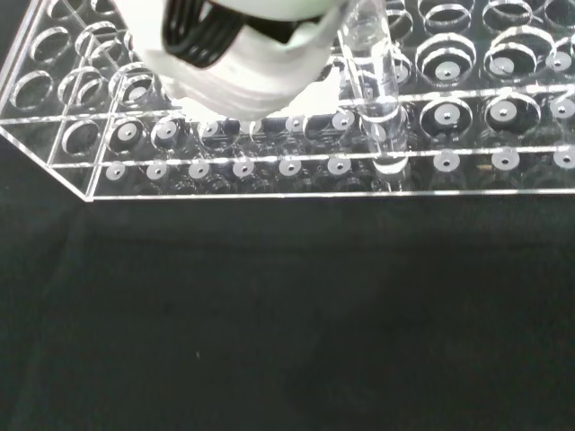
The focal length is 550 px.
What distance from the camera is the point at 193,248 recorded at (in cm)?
25.6

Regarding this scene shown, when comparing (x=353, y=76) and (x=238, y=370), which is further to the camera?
(x=238, y=370)

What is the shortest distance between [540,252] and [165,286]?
0.522ft

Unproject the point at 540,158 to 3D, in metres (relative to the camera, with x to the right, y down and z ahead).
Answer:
(0.105, -0.024, 0.232)

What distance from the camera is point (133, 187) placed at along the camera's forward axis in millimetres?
280

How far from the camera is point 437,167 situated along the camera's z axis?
0.795 ft

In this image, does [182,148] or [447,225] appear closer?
[447,225]

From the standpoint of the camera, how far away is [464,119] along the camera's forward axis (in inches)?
9.55

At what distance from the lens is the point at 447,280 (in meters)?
0.220

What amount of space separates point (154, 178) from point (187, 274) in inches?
2.30

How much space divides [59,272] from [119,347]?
54mm

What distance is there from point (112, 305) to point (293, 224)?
0.091 meters

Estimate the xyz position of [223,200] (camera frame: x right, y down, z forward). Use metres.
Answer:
(-0.032, -0.007, 0.263)

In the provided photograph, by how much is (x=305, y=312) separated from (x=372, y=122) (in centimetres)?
8.3

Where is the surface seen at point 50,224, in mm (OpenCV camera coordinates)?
(-123, 4, 283)

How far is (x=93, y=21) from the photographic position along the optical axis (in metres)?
0.246

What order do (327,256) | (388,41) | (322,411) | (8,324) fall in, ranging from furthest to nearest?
(8,324), (327,256), (322,411), (388,41)

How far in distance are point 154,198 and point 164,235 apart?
2.2 centimetres

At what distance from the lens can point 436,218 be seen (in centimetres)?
23.3

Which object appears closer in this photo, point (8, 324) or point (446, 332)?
point (446, 332)

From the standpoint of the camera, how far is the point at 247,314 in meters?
0.235

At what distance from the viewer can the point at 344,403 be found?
0.688 feet

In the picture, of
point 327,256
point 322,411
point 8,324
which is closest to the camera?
point 322,411
